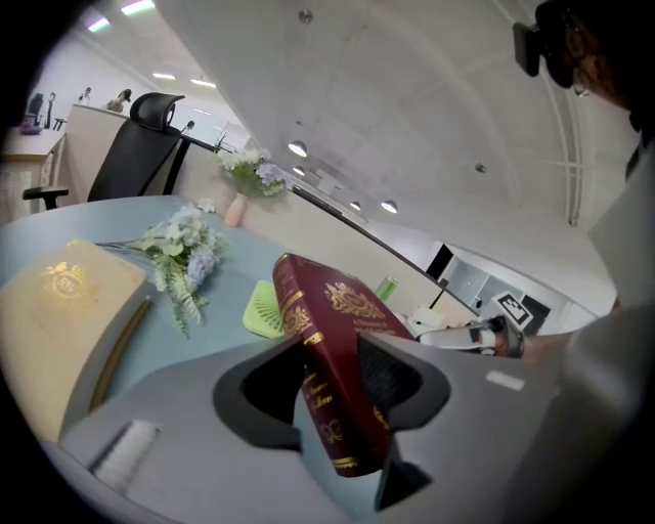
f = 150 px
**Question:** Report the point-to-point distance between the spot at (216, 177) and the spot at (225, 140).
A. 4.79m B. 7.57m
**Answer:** A

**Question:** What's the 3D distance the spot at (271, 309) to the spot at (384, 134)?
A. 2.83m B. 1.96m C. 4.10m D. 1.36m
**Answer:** C

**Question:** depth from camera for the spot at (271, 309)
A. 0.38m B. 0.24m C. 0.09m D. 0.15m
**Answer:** B

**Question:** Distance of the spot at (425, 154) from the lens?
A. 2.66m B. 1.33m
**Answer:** A

